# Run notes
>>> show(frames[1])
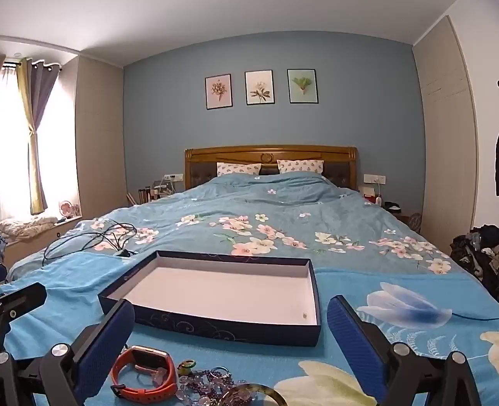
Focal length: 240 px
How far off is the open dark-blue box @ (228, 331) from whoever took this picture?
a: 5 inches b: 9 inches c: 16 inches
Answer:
b
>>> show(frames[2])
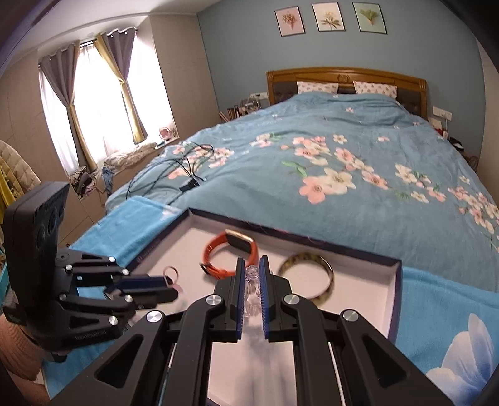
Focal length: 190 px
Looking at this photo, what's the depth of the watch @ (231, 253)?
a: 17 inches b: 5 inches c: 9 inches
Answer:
c
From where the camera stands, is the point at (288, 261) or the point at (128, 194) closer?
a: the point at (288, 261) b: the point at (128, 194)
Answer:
a
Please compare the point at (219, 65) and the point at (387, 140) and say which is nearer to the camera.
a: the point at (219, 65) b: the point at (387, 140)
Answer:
b
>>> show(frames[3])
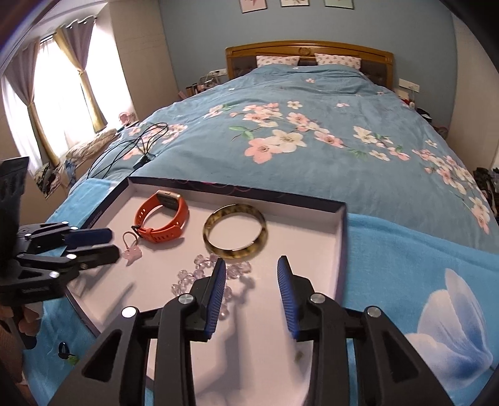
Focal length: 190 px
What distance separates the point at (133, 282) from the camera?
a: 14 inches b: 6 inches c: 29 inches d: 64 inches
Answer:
b
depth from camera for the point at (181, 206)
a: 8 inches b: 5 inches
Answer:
a
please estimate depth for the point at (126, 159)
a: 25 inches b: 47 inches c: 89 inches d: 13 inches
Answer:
a
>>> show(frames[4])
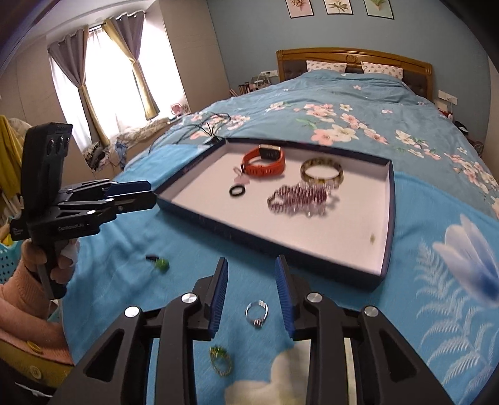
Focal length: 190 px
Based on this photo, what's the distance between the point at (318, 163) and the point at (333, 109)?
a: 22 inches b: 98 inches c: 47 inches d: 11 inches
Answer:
a
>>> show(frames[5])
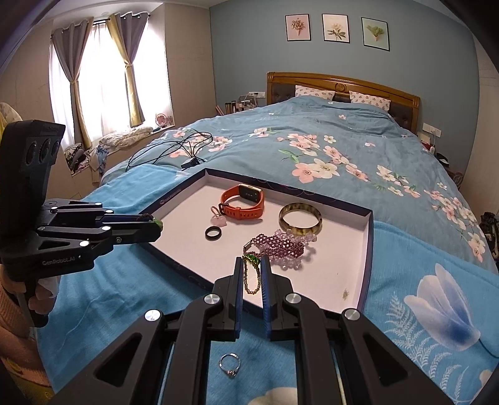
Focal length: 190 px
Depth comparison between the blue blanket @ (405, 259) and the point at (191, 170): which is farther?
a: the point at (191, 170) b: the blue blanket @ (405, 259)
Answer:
a
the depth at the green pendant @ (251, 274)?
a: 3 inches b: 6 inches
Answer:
b
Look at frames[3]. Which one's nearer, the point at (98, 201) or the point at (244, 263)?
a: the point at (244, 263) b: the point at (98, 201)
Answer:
a
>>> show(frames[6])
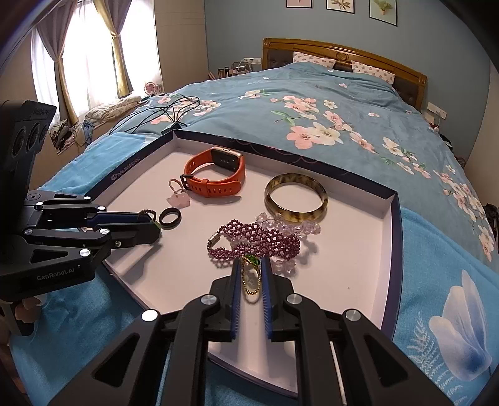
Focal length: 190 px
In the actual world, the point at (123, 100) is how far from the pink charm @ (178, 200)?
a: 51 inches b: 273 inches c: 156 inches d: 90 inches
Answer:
d
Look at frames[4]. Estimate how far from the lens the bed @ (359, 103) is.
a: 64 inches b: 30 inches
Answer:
b
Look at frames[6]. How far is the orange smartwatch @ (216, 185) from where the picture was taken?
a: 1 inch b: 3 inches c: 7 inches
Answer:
c
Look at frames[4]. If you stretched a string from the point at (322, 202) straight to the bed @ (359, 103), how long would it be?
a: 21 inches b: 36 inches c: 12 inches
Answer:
b
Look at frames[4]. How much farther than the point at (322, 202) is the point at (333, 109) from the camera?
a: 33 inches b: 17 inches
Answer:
b
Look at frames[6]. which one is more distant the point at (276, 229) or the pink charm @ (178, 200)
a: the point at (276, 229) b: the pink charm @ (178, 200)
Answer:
b
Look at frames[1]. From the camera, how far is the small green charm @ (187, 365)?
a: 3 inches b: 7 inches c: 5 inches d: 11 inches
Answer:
b
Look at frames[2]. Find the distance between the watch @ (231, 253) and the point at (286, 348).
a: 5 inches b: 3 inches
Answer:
a
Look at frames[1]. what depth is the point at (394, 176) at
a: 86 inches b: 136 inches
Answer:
a
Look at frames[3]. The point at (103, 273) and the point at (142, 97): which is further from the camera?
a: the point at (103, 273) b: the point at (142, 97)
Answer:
b
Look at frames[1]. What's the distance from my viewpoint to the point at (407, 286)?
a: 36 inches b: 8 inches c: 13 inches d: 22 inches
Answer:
c
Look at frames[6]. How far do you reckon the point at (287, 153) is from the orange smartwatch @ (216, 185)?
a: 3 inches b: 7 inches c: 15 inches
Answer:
a
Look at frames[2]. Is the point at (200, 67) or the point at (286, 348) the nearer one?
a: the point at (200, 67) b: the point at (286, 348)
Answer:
b
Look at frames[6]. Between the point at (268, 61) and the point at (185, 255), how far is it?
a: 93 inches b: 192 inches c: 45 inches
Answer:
a
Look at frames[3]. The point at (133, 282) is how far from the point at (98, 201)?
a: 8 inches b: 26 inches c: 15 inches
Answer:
a
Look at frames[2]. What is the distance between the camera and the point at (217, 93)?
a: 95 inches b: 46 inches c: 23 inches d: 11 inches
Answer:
a
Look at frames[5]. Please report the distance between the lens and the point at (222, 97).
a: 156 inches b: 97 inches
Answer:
b
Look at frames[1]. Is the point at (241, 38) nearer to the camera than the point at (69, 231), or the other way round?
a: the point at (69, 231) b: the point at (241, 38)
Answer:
a
